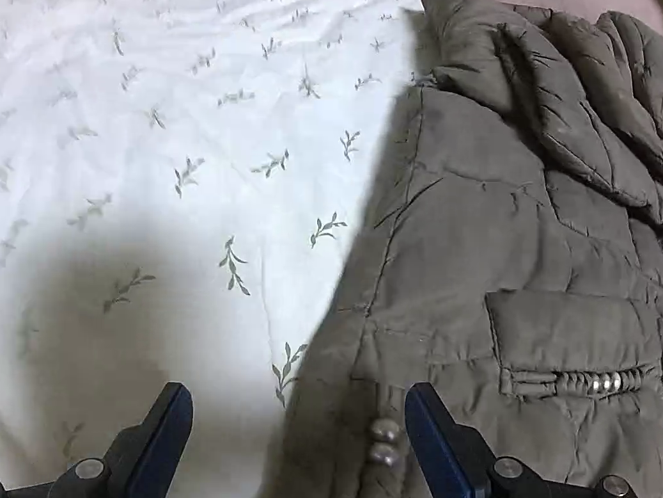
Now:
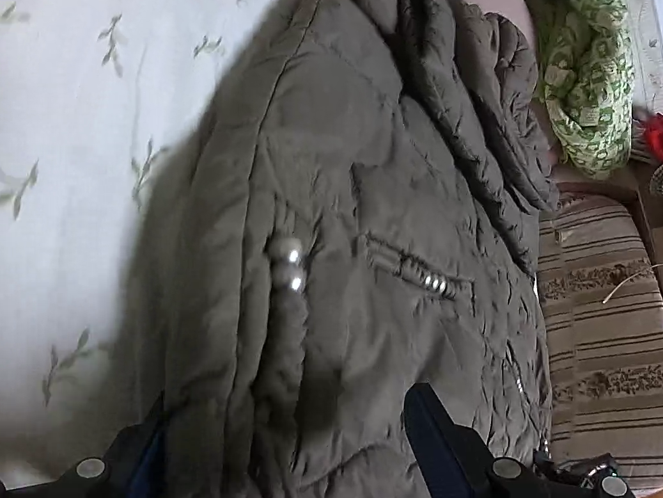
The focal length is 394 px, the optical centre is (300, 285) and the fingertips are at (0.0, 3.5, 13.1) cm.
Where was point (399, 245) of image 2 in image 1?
[549, 365]
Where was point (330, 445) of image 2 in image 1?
out of view
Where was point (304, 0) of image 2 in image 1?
[411, 118]
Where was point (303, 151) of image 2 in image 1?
[414, 318]
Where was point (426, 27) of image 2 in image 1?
[537, 88]
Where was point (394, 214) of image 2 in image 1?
[538, 334]
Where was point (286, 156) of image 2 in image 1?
[395, 333]
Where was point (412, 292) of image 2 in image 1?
[578, 403]
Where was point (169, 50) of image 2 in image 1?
[288, 248]
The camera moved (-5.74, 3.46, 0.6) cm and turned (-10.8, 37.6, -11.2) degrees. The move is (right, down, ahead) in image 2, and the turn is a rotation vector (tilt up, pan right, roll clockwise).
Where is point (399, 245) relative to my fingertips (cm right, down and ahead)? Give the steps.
In image 1: (549, 365)
Lens distortion: too large to triangulate
Depth ≈ 19.0 cm
Right of the camera = (x - centre x) * depth / focal length = (399 - 300) * 19.0 / 394 = 4.8 cm
Down from the camera = (y - centre y) * depth / focal length = (245 - 285) * 19.0 / 394 = -1.9 cm
Offset = (right, down, depth) - fingertips = (4.8, -1.9, 19.0) - (0.0, 3.5, 13.1) = (4.8, -5.4, 5.9) cm
Would the fingertips close on that exact spot? no
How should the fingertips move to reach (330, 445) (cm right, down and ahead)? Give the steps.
In image 1: out of view, so can't triangulate
Depth ≈ 12.1 cm
Right of the camera ≈ 1.0 cm
Down from the camera ≈ 5.2 cm
Offset = (right, down, depth) - fingertips = (1.0, 5.2, 12.1) - (0.0, 3.5, 13.1) = (1.0, 1.7, -1.0) cm
Would the fingertips close on that exact spot? maybe
